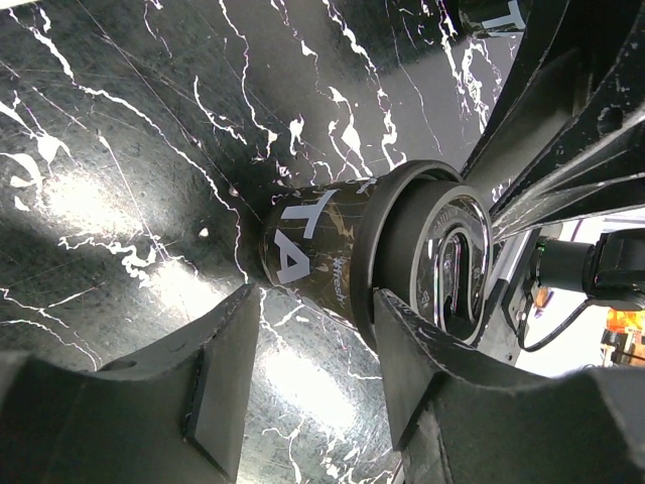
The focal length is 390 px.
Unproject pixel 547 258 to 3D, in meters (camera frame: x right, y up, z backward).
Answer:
(0.284, -0.016, -0.494)

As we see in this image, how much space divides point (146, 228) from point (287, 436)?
163 mm

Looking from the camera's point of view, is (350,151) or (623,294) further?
(623,294)

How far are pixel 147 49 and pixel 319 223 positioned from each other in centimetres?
10.8

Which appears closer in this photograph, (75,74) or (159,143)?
(75,74)

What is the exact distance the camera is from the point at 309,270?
0.580 feet

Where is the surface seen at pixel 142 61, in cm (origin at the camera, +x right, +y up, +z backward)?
(-7.9, 8.1, -17.0)

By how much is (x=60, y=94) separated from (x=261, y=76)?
9.7cm

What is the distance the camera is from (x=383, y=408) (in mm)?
329

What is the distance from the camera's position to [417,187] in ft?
0.516

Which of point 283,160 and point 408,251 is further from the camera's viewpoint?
point 283,160

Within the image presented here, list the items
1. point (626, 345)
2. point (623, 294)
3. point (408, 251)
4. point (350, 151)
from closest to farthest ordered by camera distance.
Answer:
point (408, 251)
point (350, 151)
point (623, 294)
point (626, 345)

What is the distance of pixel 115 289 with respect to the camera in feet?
0.569

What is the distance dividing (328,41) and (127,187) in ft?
0.495

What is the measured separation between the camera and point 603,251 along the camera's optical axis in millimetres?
451

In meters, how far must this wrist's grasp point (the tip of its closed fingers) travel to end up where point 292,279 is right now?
0.045

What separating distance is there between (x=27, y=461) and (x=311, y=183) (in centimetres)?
21.8

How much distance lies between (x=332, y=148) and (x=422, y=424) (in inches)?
7.89

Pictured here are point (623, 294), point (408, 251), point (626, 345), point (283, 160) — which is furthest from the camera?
point (626, 345)

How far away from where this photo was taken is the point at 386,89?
284 millimetres

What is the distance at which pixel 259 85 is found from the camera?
0.695 feet

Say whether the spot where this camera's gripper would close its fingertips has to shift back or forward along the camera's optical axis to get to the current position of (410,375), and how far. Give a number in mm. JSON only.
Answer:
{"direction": "back", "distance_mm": 58}

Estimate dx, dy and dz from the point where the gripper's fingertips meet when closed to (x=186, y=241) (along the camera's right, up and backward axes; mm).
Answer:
(-66, 21, -45)

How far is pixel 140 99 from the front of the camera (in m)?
0.171

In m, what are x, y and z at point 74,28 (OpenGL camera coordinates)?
(-0.098, 0.085, -0.152)

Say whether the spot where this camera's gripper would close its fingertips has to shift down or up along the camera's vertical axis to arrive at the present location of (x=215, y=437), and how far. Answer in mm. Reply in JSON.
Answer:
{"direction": "down", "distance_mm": 23}

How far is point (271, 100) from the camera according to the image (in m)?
0.218
